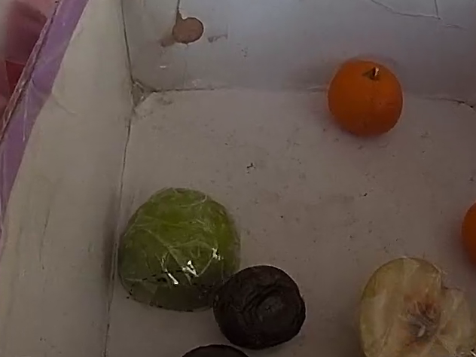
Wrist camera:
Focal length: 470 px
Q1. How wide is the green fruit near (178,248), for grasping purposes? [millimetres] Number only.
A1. 55

